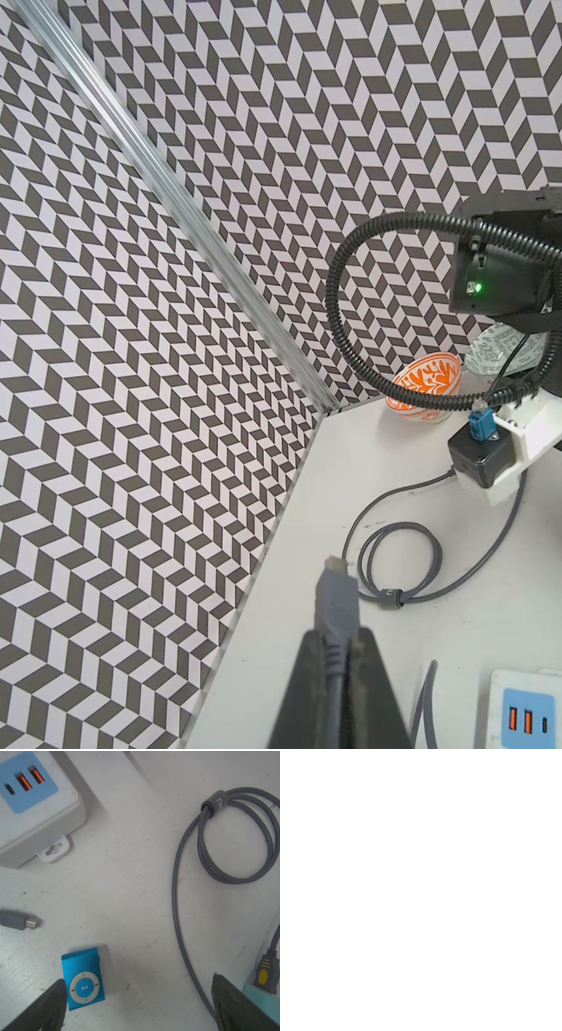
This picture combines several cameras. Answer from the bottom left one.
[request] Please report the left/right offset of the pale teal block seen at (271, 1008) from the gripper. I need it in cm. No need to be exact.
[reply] right 13 cm
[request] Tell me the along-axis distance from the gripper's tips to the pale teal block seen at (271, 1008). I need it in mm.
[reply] about 26 mm
